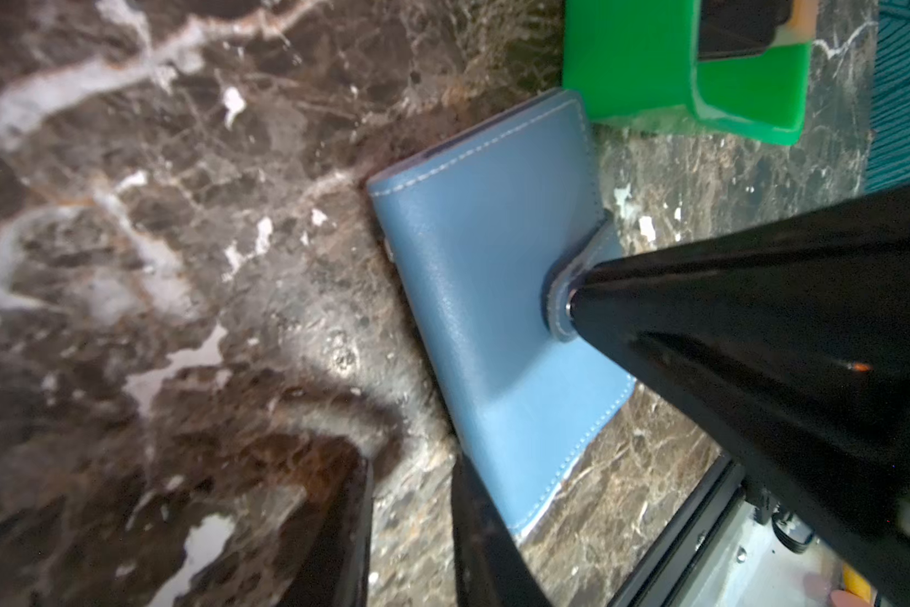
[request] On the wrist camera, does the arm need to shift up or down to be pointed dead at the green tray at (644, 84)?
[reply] up
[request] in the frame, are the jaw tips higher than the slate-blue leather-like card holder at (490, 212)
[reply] no
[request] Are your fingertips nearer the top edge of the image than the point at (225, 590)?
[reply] yes
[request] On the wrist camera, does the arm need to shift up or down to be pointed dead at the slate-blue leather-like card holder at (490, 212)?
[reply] up
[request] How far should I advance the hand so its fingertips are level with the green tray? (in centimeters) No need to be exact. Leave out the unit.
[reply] 4
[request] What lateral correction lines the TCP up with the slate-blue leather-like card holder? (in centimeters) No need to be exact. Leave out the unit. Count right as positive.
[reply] +2
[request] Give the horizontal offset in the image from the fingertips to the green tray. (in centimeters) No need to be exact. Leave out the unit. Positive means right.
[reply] +6
